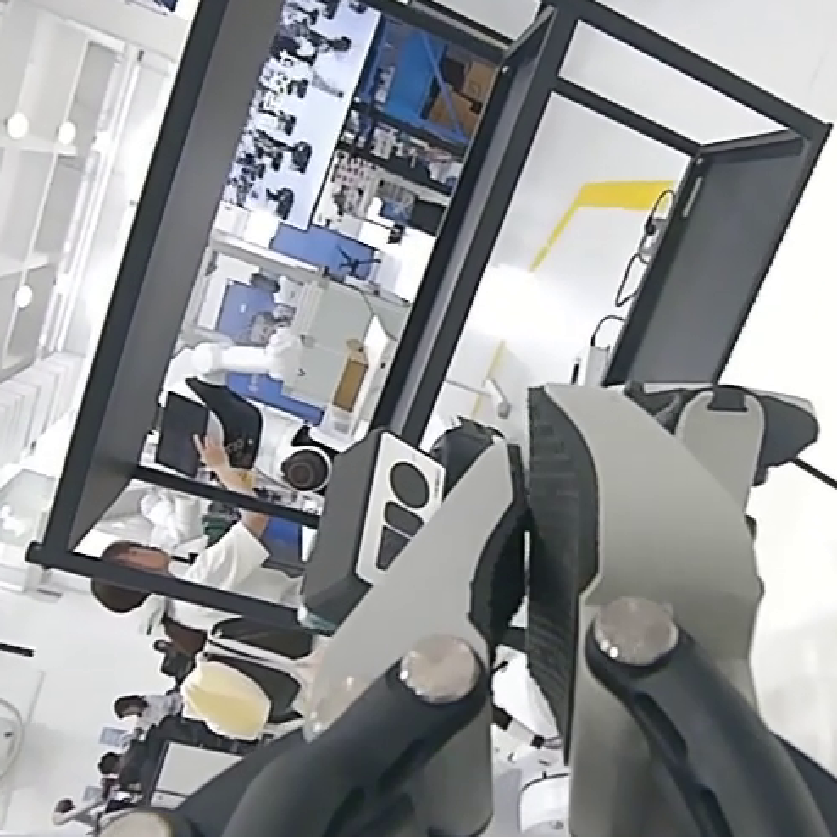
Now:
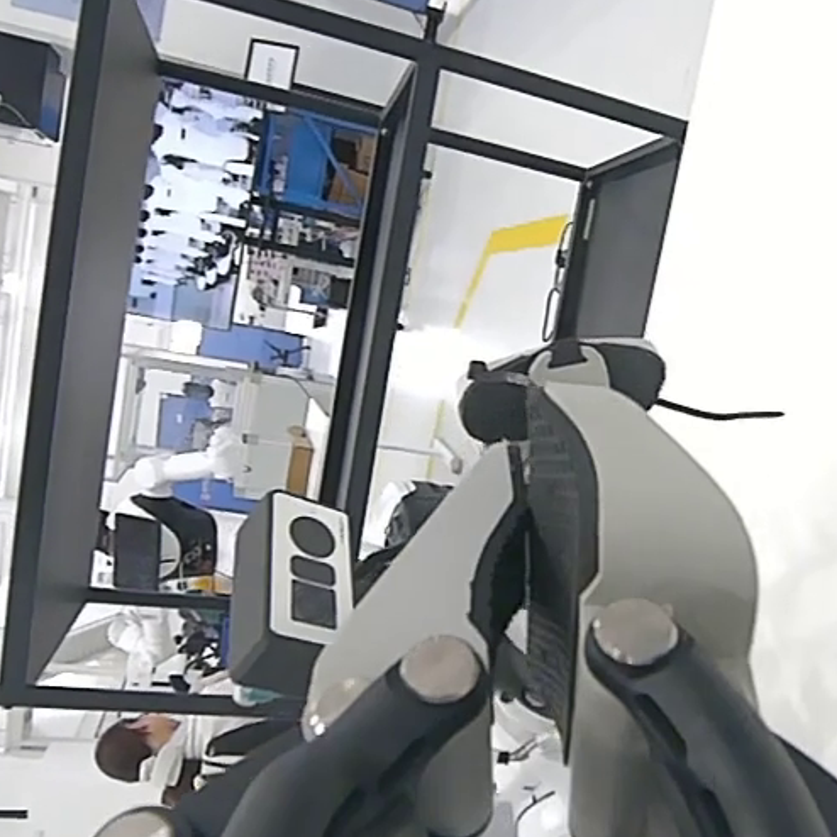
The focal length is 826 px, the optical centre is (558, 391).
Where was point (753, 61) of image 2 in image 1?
out of view
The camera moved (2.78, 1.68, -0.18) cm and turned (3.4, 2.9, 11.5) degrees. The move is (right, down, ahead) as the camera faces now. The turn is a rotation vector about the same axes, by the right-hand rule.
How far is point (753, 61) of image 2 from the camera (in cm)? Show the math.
Same point in image 1: out of view, so can't triangulate
Estimated depth: about 53.7 cm
